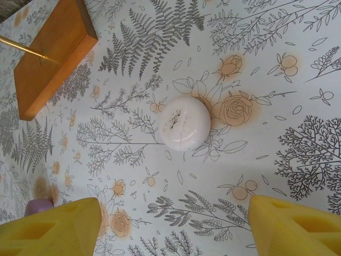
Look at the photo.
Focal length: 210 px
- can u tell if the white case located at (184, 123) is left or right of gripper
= right
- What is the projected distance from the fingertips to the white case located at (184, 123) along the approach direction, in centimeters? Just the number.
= 9.1
